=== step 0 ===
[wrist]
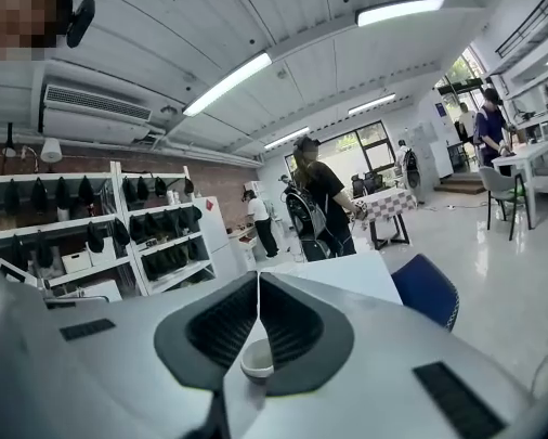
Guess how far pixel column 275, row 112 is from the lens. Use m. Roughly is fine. About 3.2m.
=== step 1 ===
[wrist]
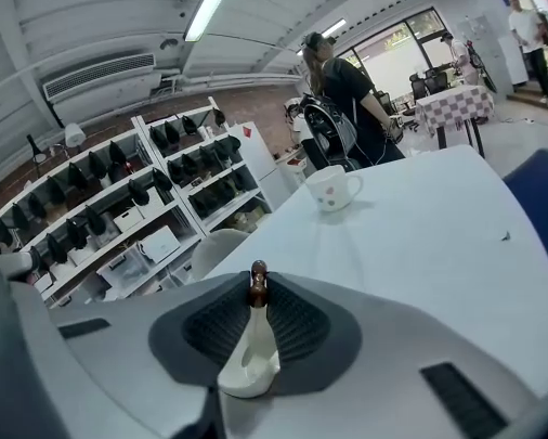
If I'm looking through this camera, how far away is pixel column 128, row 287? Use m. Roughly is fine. About 1.2m.
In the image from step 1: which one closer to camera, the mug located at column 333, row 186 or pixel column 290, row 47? The mug located at column 333, row 186.
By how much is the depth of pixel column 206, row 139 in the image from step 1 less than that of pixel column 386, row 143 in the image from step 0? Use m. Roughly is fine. 2.3m.
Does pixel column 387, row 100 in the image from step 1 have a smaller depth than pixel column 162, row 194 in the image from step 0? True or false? False.
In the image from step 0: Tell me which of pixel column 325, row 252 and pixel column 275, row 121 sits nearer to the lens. Pixel column 325, row 252.
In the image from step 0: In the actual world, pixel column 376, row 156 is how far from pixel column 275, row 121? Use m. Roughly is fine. About 3.2m.
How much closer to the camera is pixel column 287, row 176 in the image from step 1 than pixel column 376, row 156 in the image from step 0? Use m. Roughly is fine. 1.3m.
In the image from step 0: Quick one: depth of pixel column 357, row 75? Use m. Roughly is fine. About 2.4m.
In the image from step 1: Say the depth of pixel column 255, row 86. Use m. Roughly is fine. About 3.4m.
